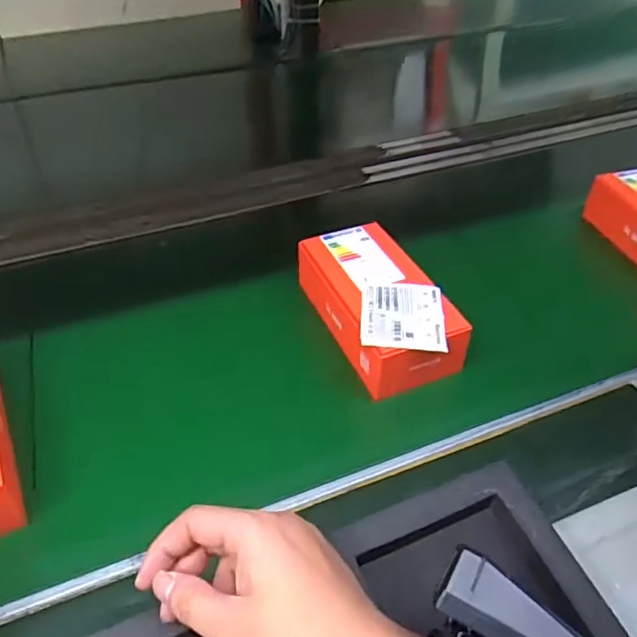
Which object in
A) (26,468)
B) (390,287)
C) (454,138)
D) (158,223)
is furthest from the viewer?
(454,138)

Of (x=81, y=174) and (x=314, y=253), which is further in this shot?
(x=81, y=174)

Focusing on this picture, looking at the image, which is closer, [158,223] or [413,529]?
[413,529]

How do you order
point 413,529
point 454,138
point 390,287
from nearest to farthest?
point 413,529, point 390,287, point 454,138

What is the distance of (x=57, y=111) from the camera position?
54.89 inches

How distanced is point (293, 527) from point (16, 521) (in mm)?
249

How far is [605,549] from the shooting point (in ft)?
1.368

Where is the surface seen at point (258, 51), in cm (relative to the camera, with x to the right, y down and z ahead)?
(-13.7, -61.3, 134.1)

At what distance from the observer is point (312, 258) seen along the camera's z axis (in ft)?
1.962

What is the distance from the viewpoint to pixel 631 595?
1.321 ft

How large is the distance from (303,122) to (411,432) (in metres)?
1.110

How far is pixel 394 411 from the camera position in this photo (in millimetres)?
571

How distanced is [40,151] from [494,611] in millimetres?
1493

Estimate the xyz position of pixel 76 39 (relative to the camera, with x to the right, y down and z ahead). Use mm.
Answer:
(-553, -638, 1337)

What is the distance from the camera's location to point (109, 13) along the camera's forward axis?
4.692 feet

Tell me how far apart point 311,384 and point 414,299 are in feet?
0.440

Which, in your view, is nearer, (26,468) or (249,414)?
(26,468)

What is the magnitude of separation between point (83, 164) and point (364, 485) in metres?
1.285

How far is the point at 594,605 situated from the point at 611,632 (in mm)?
15

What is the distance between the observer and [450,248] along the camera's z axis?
0.757 metres

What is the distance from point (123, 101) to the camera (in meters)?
1.426

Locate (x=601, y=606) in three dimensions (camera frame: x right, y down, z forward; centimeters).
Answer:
(16.1, 16.4, 33.3)

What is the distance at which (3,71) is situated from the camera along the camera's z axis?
1322 mm
